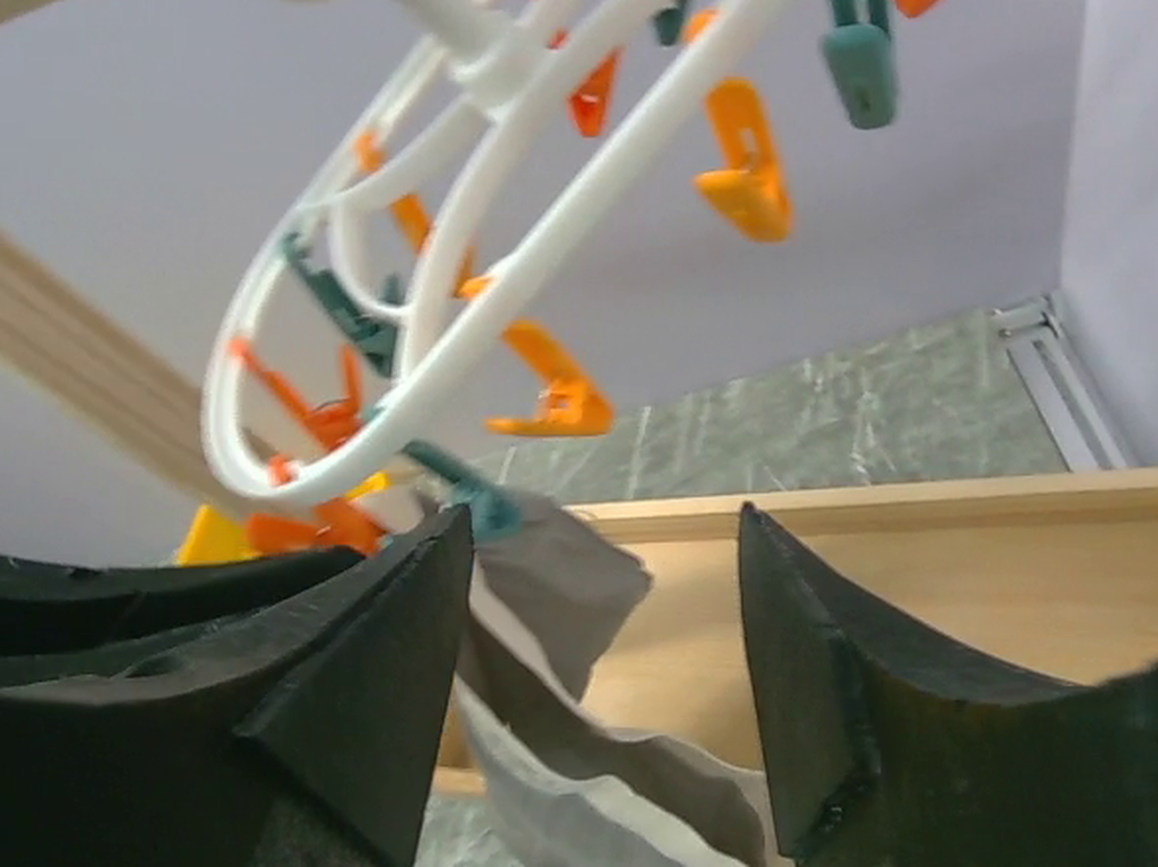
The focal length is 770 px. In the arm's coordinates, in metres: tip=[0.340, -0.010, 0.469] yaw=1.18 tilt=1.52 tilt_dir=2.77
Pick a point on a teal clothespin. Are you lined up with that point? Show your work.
Teal clothespin: at (860, 42)
Going straight down, the gripper lands at: (879, 856)
Error right in the picture ≈ 0.072 m (as if seen from straight overhead; perspective puts the point's pixel left of the landing spot)
Error up in the picture ≈ 0.126 m
Picture right, in the arm's axes = (cos(yaw), sin(yaw)) = (cos(1.18), sin(1.18)) = (0.381, 0.925)
Picture up, in the arm's axes = (-sin(yaw), cos(yaw)) = (-0.925, 0.381)
Move = error right × picture right + error up × picture up = 0.072 × (0.381, 0.925) + 0.126 × (-0.925, 0.381) = (-0.089, 0.115) m
New position = tip + move = (0.340, -0.010) + (-0.089, 0.115) = (0.251, 0.105) m
Distance to move = √((-0.089)² + 0.115²) = 0.145 m
Lined up (within 0.02 m)? 0.145 ≥ 0.02, so no
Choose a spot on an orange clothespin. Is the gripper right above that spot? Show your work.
Orange clothespin: at (746, 193)
Going straight down, the gripper lands at: (879, 856)
Error right in the picture ≈ 0.035 m (as if seen from straight overhead; perspective puts the point's pixel left of the landing spot)
Error up in the picture ≈ 0.102 m
Picture right, in the arm's axes = (cos(yaw), sin(yaw)) = (cos(1.18), sin(1.18)) = (0.381, 0.925)
Picture up, in the arm's axes = (-sin(yaw), cos(yaw)) = (-0.925, 0.381)
Move = error right × picture right + error up × picture up = 0.035 × (0.381, 0.925) + 0.102 × (-0.925, 0.381) = (-0.081, 0.071) m
New position = tip + move = (0.340, -0.010) + (-0.081, 0.071) = (0.259, 0.061) m
Distance to move = √((-0.081)² + 0.071²) = 0.108 m
Lined up (within 0.02 m)? 0.108 ≥ 0.02, so no
